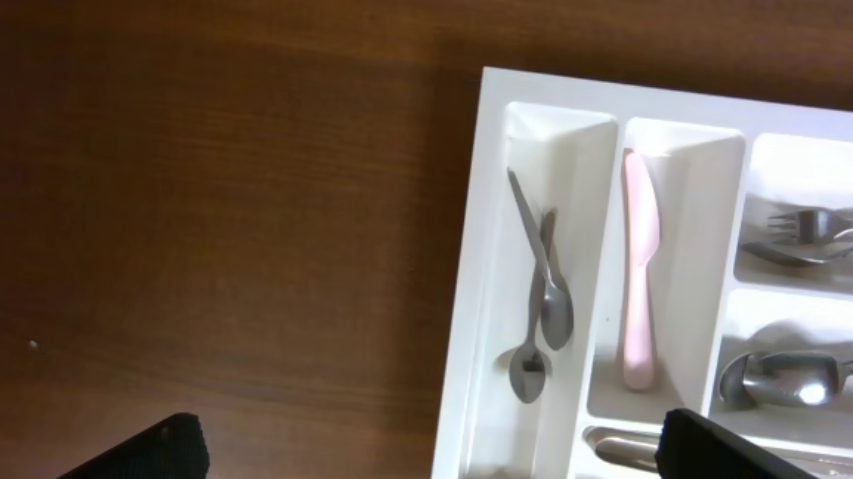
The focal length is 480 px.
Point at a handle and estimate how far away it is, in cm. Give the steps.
Pixel: (636, 361)
Edge pixels: (637, 265), (637, 389)
Apparent size = 389 - 265 = 124 px
Actual size ≈ 9.3 cm
Distance from the camera = focal length · actual size / apparent size = 480 · 9.3 / 124 = 36.0 cm
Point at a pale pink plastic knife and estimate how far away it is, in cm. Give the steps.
Pixel: (643, 204)
Edge pixels: (640, 389), (642, 157)
Apparent size = √((642 - 640)² + (389 - 157)²) = 232 px
Actual size ≈ 17.2 cm
Distance from the camera = focal length · actual size / apparent size = 480 · 17.2 / 232 = 35.6 cm
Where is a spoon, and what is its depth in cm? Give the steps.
Pixel: (791, 377)
Edge pixels: (812, 352), (813, 406)
Apparent size = √((813 - 812)² + (406 - 352)²) = 54 px
Actual size ≈ 3.8 cm
Distance from the camera = focal length · actual size / apparent size = 480 · 3.8 / 54 = 33.8 cm
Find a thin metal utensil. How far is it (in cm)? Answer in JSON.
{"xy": [810, 226], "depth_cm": 34.2}
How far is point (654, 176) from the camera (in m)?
0.353
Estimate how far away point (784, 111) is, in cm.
30.1
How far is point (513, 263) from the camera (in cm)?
35.8
